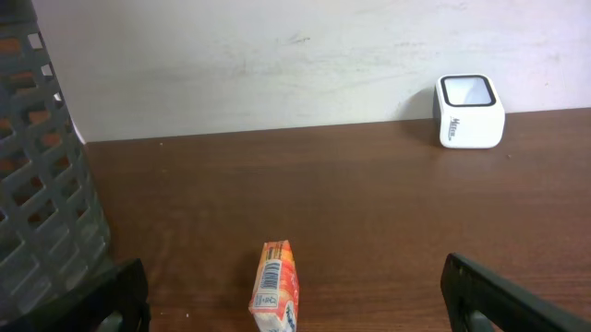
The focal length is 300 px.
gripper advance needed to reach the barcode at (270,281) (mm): 98
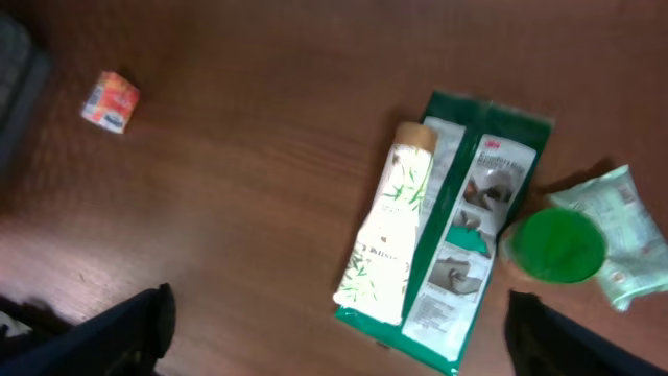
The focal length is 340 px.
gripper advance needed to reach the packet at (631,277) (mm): 178
